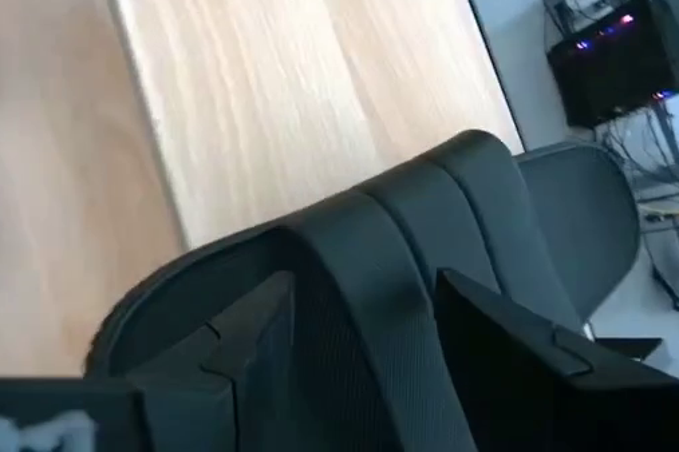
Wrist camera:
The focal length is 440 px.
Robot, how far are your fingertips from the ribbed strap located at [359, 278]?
0.003 m
